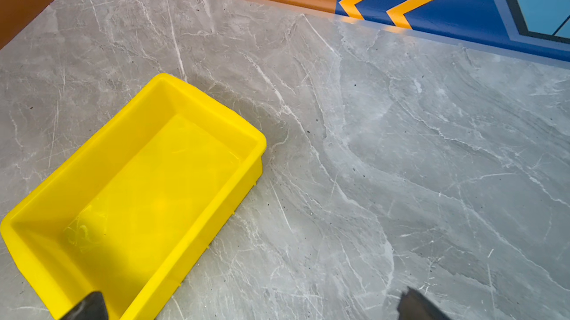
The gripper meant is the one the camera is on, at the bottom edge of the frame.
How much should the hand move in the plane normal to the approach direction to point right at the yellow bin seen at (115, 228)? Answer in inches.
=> Left by 6.6 in, down by 6.7 in
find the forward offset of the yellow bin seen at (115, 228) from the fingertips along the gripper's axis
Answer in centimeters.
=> 21.7 cm
